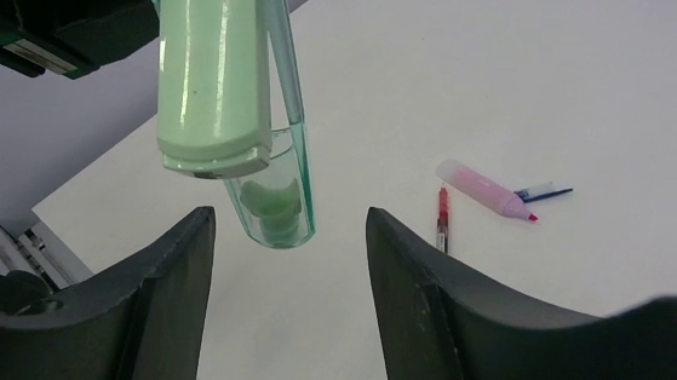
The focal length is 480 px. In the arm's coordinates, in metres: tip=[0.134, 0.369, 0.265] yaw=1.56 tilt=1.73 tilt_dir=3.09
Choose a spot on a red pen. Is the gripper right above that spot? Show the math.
Red pen: at (443, 223)
Where the gripper would land: (288, 220)
Gap right in the image: about 0.075 m
Gap up in the image: about 0.190 m
Image right, in the arm's axes = (cos(yaw), sin(yaw)) = (cos(1.56), sin(1.56)) = (0.011, 1.000)
Image up, in the arm's axes = (-sin(yaw), cos(yaw)) = (-1.000, 0.011)
Move = gap right * image right + gap up * image up = 0.075 * (0.011, 1.000) + 0.190 * (-1.000, 0.011) = (-0.189, 0.077) m
Goal = tip + move = (0.134, 0.369) + (-0.189, 0.077) = (-0.055, 0.446) m
Length of the move = sqrt((-0.189)^2 + 0.077^2) = 0.204 m
Lined up (within 0.02 m)? 0.204 >= 0.02, so no
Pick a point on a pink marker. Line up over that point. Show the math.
Pink marker: at (503, 201)
Where the gripper would land: (288, 220)
Gap right in the image: about 0.130 m
Gap up in the image: about 0.198 m
Image right, in the arm's axes = (cos(yaw), sin(yaw)) = (cos(1.56), sin(1.56)) = (0.011, 1.000)
Image up, in the arm's axes = (-sin(yaw), cos(yaw)) = (-1.000, 0.011)
Move = gap right * image right + gap up * image up = 0.130 * (0.011, 1.000) + 0.198 * (-1.000, 0.011) = (-0.197, 0.132) m
Goal = tip + move = (0.134, 0.369) + (-0.197, 0.132) = (-0.063, 0.501) m
Length of the move = sqrt((-0.197)^2 + 0.132^2) = 0.237 m
Lined up to begin with (within 0.02 m)? 0.237 >= 0.02, so no
